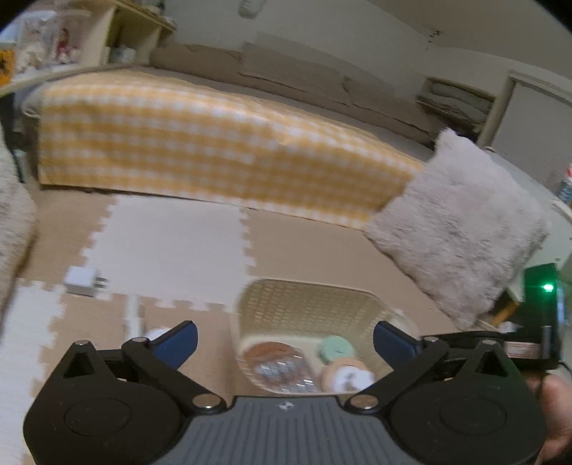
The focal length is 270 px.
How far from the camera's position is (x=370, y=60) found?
156.4 centimetres

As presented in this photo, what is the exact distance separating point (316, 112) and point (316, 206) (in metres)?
1.046

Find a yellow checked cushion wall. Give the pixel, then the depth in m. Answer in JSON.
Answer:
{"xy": [200, 154], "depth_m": 0.478}

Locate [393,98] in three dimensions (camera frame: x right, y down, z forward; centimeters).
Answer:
(84.7, -126.8, 167.9)

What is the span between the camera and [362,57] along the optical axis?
1.543 meters

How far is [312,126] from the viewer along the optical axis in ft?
1.645

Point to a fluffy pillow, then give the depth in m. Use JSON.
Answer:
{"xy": [461, 236], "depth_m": 0.471}

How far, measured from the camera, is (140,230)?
1.410 ft

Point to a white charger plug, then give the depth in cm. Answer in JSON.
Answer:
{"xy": [84, 281], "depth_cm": 28.4}

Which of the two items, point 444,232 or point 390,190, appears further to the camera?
point 390,190

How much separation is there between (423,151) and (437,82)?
744 mm

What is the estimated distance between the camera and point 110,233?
39.9cm

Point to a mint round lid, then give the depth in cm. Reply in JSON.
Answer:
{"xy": [336, 349], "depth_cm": 34.4}

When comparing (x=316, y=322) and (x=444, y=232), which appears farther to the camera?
(x=444, y=232)

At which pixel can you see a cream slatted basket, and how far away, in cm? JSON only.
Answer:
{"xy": [304, 300], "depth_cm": 32.3}

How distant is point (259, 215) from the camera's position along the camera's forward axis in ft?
1.926

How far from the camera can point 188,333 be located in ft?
0.412

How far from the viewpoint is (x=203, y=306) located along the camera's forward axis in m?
0.355

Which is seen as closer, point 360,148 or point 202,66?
point 360,148

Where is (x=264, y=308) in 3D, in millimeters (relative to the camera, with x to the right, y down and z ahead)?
(-25, 58, 319)

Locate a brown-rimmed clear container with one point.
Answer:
(279,365)

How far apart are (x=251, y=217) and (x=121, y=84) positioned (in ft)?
1.351

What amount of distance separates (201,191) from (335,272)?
0.331 metres
